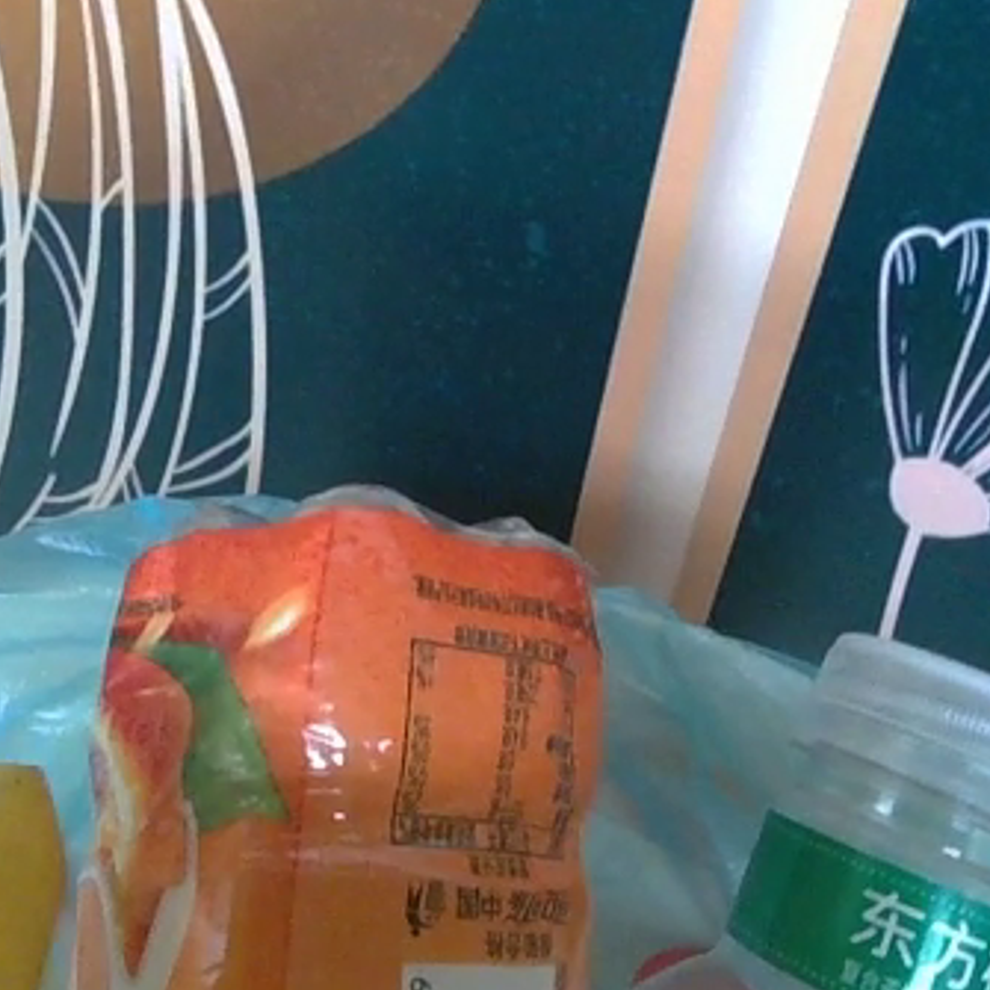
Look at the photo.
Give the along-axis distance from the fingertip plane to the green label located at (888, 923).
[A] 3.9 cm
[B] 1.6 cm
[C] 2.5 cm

A

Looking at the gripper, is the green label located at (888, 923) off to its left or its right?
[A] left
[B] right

B

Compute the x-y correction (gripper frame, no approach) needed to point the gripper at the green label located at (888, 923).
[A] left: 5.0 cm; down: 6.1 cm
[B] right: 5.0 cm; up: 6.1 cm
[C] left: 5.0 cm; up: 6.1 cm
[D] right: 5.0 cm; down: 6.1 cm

D

